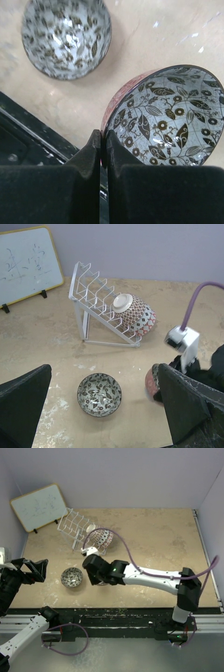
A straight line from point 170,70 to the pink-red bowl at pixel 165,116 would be 6.0cm long.
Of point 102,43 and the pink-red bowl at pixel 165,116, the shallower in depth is the pink-red bowl at pixel 165,116.
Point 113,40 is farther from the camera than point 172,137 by 7.9cm.
